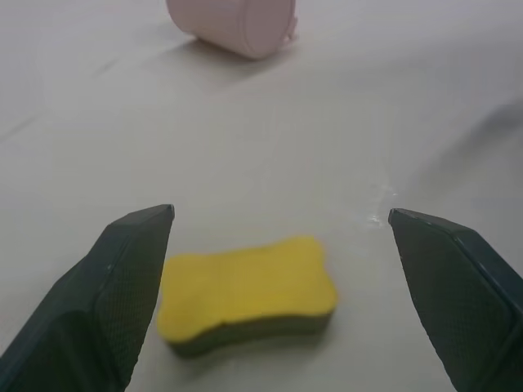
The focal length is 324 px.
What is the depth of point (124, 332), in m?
0.064
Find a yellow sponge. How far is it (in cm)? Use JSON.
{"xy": [246, 290], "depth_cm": 12.5}
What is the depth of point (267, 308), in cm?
12.0
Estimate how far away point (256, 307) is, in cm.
12.1
